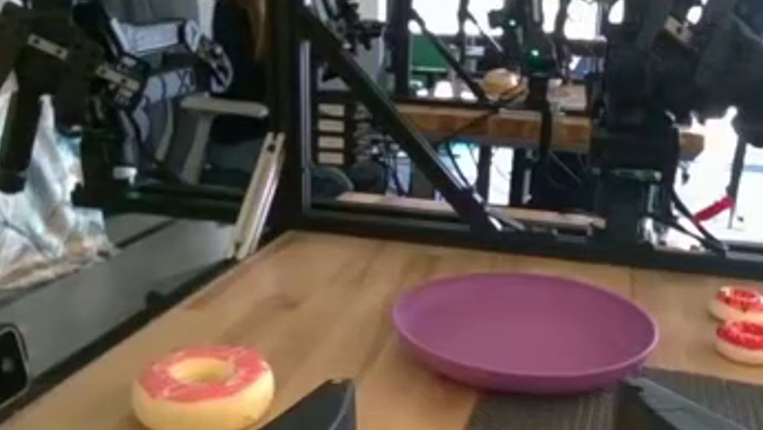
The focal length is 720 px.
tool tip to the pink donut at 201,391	14 inches
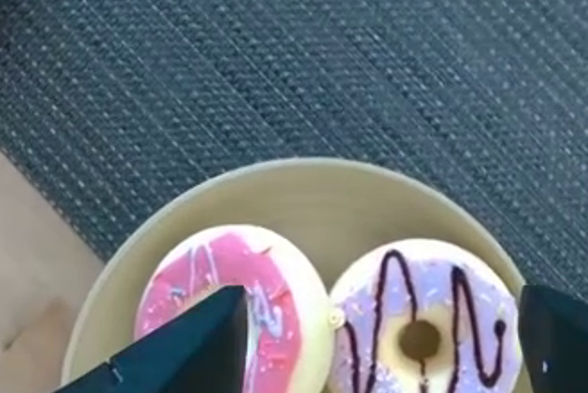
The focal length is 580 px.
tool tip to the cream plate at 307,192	6 inches
